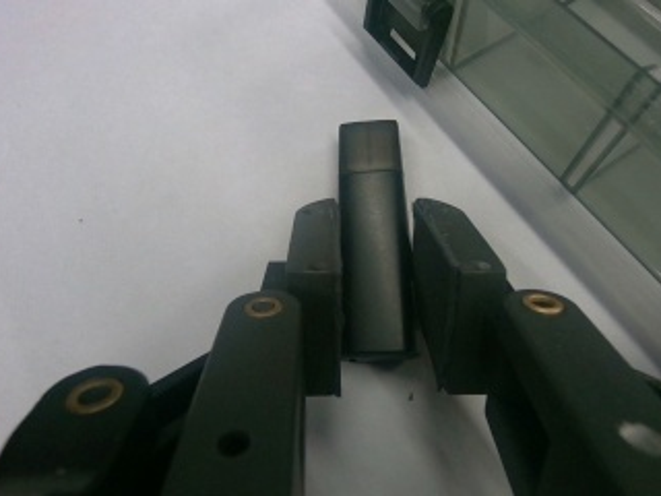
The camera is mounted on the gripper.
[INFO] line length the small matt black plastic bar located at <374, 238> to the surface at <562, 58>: 51 millimetres
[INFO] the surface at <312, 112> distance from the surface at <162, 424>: 92 millimetres
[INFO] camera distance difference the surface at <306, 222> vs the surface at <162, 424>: 26 millimetres
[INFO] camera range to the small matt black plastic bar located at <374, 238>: 95 millimetres
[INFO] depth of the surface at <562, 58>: 85 millimetres
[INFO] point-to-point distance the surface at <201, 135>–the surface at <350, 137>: 48 millimetres
